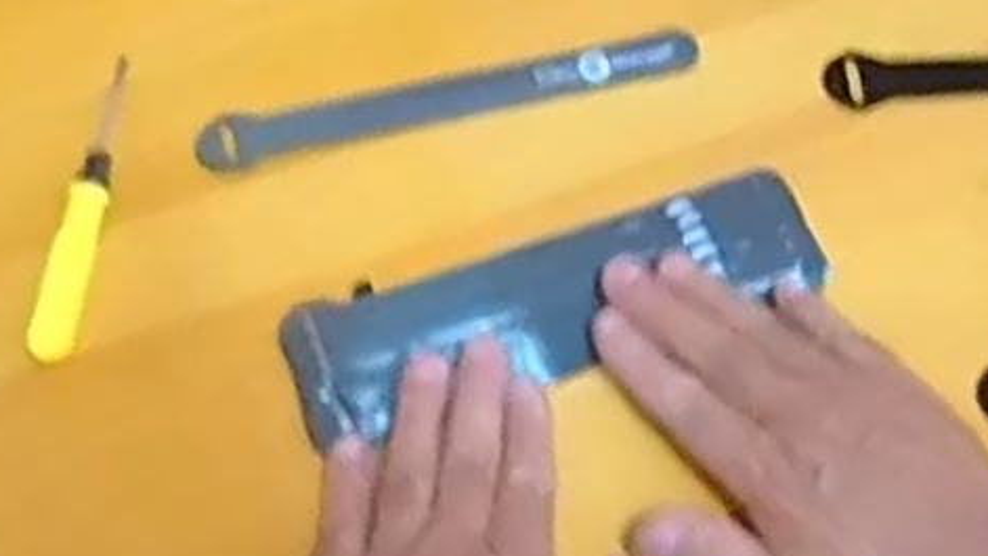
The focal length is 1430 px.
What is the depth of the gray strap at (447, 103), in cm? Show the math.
Edge pixels: (194, 151), (699, 54)
Physical size ≈ 20.4 cm
Apparent size = sqrt((699 - 194)^2 + (151 - 54)^2) = 514 px
Depth = focal length * physical size / apparent size = 1430 * 20.4 / 514 = 56.8 cm
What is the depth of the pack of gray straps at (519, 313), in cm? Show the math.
Edge pixels: (294, 386), (813, 234)
Physical size ≈ 20.1 cm
Apparent size = sqrt((813 - 294)^2 + (386 - 234)^2) = 541 px
Depth = focal length * physical size / apparent size = 1430 * 20.1 / 541 = 53.1 cm
